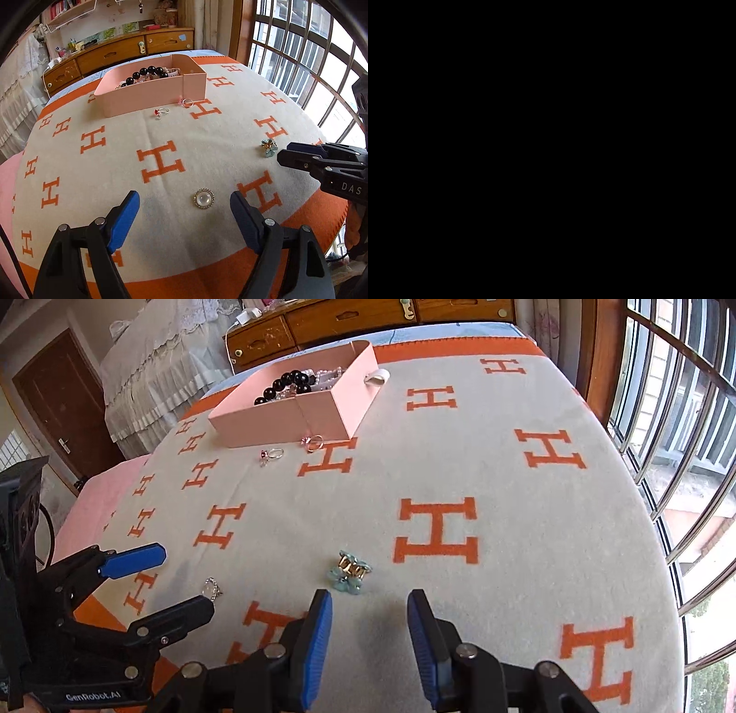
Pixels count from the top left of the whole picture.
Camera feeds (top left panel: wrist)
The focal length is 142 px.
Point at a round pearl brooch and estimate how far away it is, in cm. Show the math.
Pixel: (203, 199)
Endpoints: (197, 191), (211, 206)
Apparent span = sqrt((211 - 197)^2 + (206 - 191)^2) = 21 px
Real span ≈ 1.9 cm
Distance from the camera = focal length * real span / apparent span = 142 * 1.9 / 21 = 12.8 cm
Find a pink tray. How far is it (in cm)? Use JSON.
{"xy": [147, 97], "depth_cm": 19.4}
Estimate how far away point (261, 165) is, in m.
0.149
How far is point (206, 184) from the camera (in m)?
0.139
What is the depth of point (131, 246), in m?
0.104
